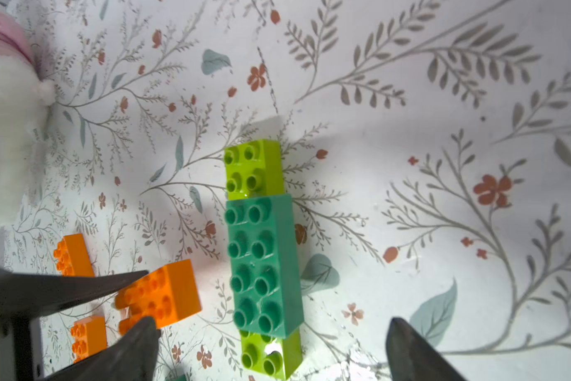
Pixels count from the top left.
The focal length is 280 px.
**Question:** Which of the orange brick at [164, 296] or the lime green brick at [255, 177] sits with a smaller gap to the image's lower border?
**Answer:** the orange brick

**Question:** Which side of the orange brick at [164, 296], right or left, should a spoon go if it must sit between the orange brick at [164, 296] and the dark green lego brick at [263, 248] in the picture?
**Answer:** right

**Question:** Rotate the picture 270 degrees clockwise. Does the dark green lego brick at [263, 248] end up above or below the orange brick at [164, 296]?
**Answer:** above

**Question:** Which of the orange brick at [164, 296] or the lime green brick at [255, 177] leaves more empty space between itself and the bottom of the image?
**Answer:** the lime green brick

